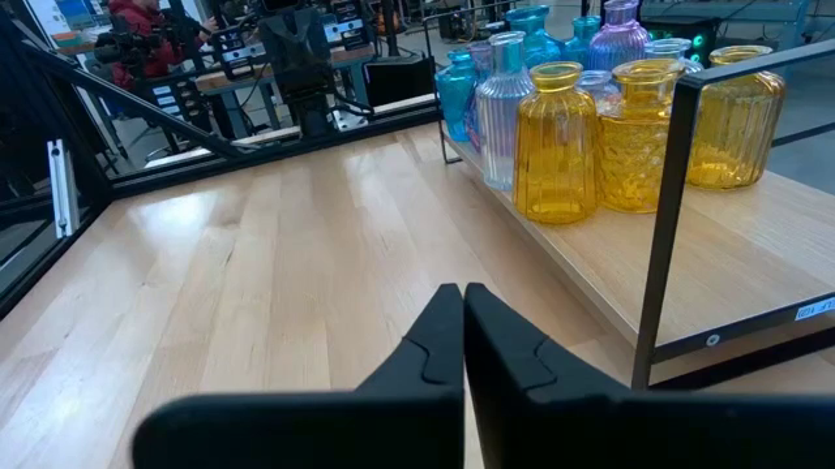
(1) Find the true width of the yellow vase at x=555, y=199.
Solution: 5.3 centimetres
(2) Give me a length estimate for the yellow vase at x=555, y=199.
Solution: 11.8 centimetres
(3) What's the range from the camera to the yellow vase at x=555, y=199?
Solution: 32.1 centimetres
